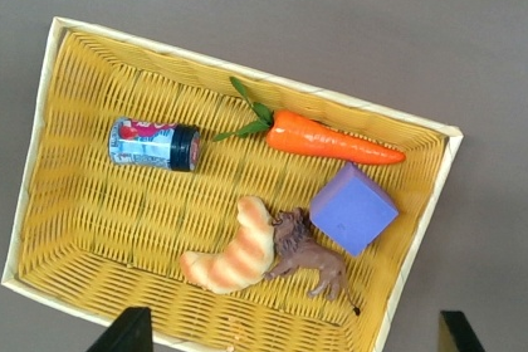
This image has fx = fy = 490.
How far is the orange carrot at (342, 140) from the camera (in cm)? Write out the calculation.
Real span ≈ 15.4 cm
Edges: (257, 117), (404, 157)
Span in the image = √((404 − 257)² + (157 − 117)²) = 152 px
Depth = focal length × real span ÷ span in the image = 490 × 15.4 ÷ 152 = 49.6 cm
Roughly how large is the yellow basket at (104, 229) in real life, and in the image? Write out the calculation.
Real span ≈ 37.7 cm
Edges: (28, 156), (410, 265)
Span in the image = √((410 − 28)² + (265 − 156)²) = 397 px
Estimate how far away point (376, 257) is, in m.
0.524
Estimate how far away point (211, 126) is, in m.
0.510
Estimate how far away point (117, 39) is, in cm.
43.5
